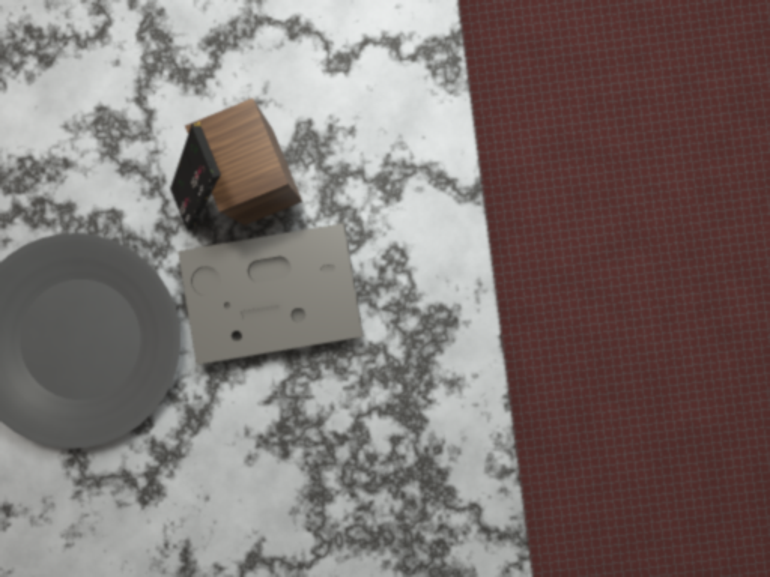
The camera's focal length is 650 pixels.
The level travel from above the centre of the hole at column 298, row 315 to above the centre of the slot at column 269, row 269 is 5.8 cm.
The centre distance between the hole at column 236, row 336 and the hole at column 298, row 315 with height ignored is 6.9 cm.
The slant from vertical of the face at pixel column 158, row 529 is 90°.
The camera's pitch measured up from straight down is 1°.
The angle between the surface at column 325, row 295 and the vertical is 90°.
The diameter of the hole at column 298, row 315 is 1.6 cm.
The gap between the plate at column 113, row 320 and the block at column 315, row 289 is 1.2 cm.
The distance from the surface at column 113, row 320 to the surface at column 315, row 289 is 22.8 cm.
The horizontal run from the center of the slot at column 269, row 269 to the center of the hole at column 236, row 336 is 7.9 cm.
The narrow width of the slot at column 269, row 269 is 2.4 cm.
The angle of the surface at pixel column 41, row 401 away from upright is 71°.
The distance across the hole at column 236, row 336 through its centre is 1.2 cm.
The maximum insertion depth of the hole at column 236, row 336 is 1.7 cm.
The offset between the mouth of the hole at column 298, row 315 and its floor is 1.0 cm.
